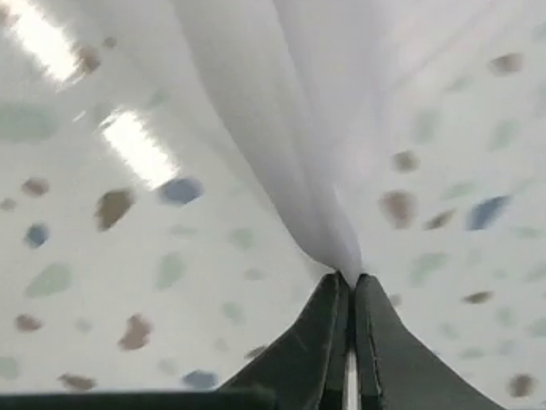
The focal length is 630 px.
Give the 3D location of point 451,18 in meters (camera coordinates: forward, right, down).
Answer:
(0.236, 0.069, -0.073)

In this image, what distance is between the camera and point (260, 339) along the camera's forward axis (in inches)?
11.60

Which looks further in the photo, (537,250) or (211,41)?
(537,250)

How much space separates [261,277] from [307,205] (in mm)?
40

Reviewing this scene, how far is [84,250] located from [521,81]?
0.631ft

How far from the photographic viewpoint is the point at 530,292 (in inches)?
12.09

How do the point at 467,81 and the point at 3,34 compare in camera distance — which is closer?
the point at 3,34

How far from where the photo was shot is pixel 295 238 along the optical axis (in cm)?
27.3

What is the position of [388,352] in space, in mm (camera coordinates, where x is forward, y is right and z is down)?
(93, 18, 22)

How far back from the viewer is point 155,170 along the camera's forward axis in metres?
0.25

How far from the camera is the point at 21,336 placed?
0.901 feet

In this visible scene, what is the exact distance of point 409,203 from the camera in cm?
27.2

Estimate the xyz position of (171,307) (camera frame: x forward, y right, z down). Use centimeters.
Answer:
(27.9, -4.3, 4.5)

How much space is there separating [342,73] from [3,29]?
118mm

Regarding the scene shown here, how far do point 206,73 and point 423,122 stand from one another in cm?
9.0

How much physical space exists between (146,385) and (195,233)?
83 millimetres

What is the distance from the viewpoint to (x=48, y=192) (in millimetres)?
247

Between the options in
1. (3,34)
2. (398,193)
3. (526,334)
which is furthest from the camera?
(526,334)

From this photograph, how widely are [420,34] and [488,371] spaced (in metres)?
0.19

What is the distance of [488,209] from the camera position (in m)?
0.28

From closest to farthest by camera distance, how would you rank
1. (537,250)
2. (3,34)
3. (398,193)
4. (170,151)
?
(3,34) < (170,151) < (398,193) < (537,250)

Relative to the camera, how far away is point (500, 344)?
321 mm

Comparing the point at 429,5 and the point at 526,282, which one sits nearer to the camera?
the point at 429,5
